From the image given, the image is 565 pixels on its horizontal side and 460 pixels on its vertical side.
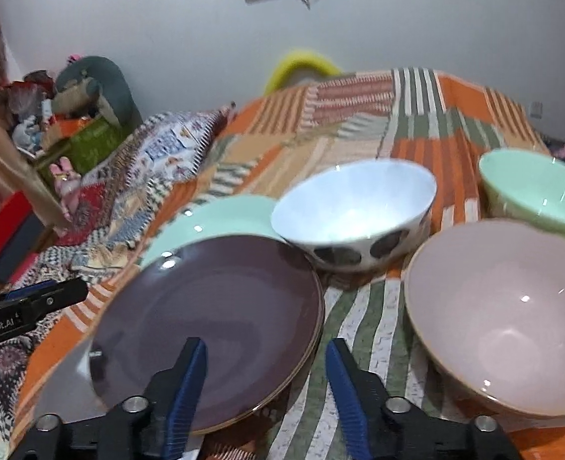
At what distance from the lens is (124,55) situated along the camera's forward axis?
4.271ft

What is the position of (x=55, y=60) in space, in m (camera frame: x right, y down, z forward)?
(-1.322, -1.097, 1.274)

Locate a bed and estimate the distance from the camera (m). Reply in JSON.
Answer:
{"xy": [446, 106], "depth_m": 0.482}

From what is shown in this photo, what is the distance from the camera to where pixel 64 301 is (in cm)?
18.2

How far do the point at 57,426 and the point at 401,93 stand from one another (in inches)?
26.86

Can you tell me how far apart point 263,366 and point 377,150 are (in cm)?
33.7

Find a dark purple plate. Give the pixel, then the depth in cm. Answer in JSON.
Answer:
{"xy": [213, 315], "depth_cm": 23.3}

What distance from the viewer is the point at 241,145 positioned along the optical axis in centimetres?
61.9

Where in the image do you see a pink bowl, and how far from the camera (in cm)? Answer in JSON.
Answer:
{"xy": [521, 315], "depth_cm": 16.3}

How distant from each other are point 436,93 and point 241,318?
0.58 metres

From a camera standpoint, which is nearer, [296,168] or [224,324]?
[224,324]

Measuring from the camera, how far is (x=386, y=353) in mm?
168

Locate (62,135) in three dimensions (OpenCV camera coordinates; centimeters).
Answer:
(-99.4, -48.1, 111.1)

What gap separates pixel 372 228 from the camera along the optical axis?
288 millimetres

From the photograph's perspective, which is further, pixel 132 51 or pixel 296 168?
pixel 132 51

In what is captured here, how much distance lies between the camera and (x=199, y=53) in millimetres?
1306

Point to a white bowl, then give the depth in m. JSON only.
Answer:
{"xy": [352, 216], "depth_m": 0.302}

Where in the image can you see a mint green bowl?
[541,191]

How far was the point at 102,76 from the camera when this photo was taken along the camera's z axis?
4.150 ft

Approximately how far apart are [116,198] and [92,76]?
3.485 feet

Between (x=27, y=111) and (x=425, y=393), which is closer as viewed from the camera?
(x=425, y=393)

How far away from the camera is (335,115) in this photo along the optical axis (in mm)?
605
